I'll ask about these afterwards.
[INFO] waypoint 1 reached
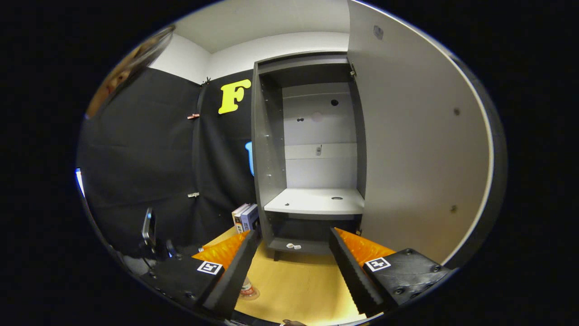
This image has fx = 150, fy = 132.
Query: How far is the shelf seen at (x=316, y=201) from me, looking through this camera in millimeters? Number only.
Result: 492
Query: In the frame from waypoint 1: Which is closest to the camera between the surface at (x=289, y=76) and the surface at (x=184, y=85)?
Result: surface at (x=289, y=76)
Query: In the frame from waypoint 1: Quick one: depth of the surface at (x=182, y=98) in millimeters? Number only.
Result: 808
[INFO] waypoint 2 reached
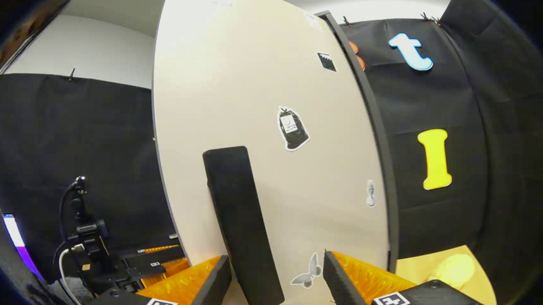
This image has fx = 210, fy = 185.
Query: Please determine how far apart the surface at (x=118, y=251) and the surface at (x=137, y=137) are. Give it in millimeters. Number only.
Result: 789
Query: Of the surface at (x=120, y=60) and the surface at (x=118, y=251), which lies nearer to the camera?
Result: surface at (x=118, y=251)
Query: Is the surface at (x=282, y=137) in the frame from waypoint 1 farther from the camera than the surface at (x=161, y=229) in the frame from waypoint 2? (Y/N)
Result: N
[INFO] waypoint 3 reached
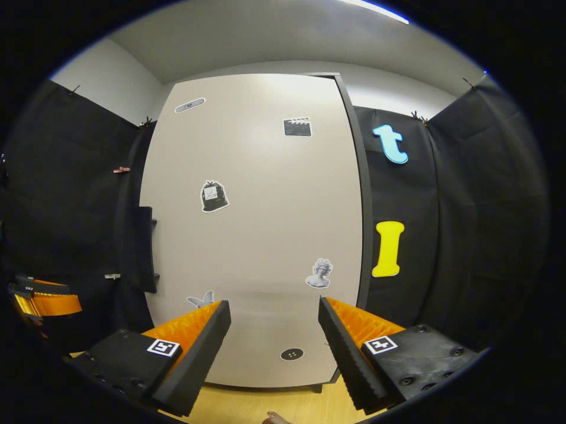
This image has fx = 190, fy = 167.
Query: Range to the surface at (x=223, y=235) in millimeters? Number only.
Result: 248
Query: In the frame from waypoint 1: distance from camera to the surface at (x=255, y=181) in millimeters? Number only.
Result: 439
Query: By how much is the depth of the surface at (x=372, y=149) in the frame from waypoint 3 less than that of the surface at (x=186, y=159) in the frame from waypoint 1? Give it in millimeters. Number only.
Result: 121
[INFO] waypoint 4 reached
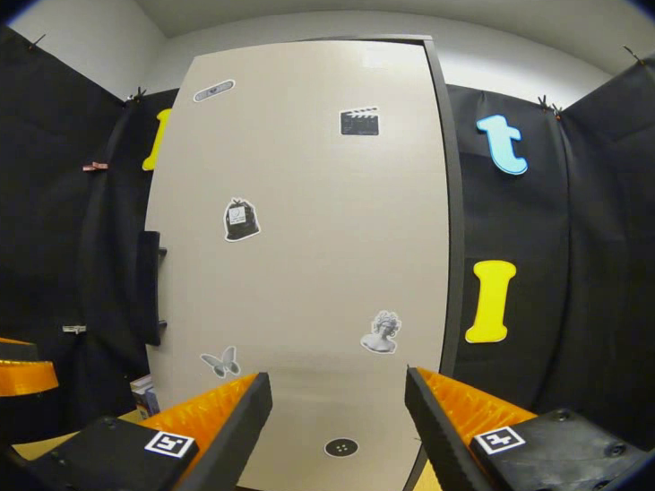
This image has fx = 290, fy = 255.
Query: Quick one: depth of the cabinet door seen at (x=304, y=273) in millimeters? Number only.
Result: 275
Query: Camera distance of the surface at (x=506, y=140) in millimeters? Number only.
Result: 763
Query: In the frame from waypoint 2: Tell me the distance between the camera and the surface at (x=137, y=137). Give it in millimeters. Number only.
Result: 1055
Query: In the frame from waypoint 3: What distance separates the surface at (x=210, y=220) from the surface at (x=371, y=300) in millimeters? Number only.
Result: 781
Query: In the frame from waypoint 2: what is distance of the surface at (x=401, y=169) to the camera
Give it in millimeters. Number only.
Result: 712
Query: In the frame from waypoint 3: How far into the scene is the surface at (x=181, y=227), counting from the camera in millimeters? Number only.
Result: 248
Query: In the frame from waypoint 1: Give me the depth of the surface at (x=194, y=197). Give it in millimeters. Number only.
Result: 929
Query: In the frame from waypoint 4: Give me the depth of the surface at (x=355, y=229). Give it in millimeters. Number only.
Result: 270
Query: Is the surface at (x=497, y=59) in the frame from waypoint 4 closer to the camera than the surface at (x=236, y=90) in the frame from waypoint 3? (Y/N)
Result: N
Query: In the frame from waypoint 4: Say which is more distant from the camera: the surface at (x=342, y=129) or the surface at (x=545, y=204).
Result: surface at (x=545, y=204)
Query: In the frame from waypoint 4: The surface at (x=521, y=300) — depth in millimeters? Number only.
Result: 703
